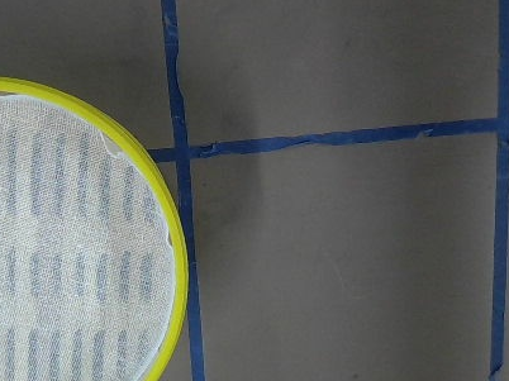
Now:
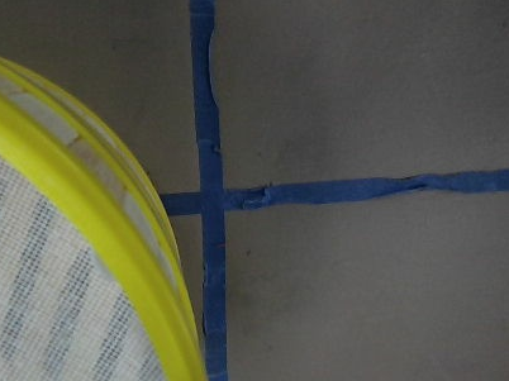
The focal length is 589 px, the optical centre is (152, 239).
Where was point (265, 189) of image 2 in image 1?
[213, 145]
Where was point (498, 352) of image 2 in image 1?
[366, 247]
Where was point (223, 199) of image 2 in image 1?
[188, 151]
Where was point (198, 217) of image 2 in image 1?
[173, 163]
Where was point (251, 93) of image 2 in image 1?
[201, 88]
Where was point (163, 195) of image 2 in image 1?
[152, 150]
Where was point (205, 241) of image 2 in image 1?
[178, 177]
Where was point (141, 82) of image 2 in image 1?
[137, 84]
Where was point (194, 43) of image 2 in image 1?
[167, 60]
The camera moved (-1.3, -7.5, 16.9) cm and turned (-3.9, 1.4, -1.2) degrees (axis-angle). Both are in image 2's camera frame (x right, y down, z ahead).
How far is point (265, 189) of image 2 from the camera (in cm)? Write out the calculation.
Match in image 1: (213, 145)
Lens distortion: small
Without the rotation = (213, 145) rotated by (3.9, -1.4, 1.2) degrees = (202, 105)
Disparity in y = 105 - 189 = -84 px
Pixels from centre = 105 - 239 = -134 px
Depth = (focal length * move down - pixels from centre * move ahead) / disparity = (589 * (-7.5) - (-134) * 16.9) / (-84) = (-4417.5 - (-2264.6)) / (-84) = -2152.9 / (-84) = 25.6 cm
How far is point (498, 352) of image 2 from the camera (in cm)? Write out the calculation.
Match in image 1: (366, 247)
Lens distortion: small
Without the rotation = (366, 247) rotated by (3.9, -1.4, 1.2) degrees = (350, 211)
Disparity in x = 350 - 498 = -148 px
Pixels from centre = 350 - 152 = 198 px
Depth = (focal length * move right - pixels from centre * move ahead) / disparity = (589 * (-1.3) - 198 * 16.9) / (-148) = (-765.7 - 3346.2) / (-148) = -4111.9 / (-148) = 27.8 cm
